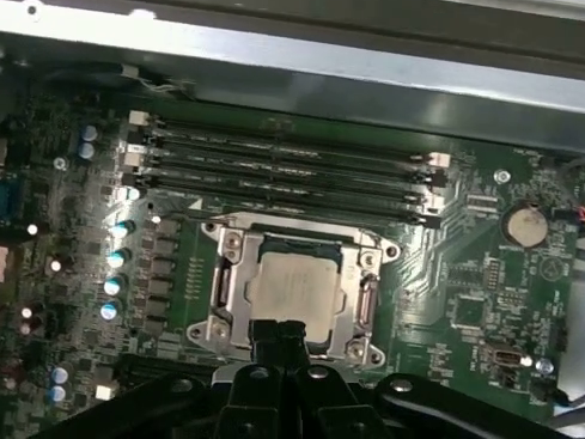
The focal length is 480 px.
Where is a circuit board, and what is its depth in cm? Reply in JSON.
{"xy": [141, 211], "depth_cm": 24.6}
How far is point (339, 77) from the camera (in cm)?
9.8
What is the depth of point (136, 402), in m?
0.100
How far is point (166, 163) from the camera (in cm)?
24.3
